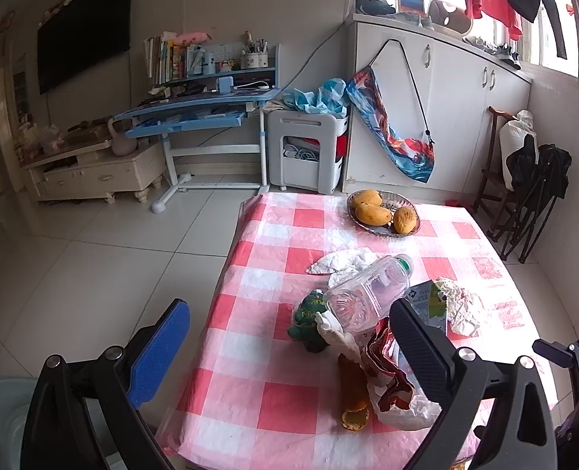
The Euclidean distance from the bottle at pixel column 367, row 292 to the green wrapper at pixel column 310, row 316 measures seven centimetres.
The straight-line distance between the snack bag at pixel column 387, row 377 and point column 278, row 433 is twelve centimetres.
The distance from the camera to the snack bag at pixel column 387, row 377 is sixteen centimetres.
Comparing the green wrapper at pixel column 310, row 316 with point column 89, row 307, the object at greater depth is point column 89, row 307.
